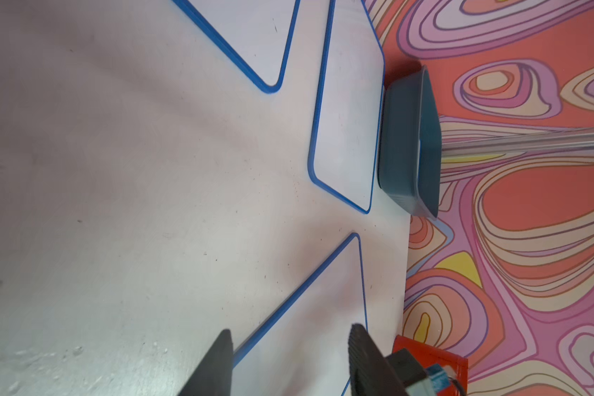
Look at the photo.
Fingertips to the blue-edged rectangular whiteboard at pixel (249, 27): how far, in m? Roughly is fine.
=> 0.22 m
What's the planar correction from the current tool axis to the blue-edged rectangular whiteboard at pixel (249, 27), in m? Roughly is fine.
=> left: 0.03 m; up: 0.13 m
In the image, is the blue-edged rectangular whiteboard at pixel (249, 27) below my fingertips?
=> no
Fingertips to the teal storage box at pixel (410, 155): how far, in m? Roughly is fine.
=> 0.42 m
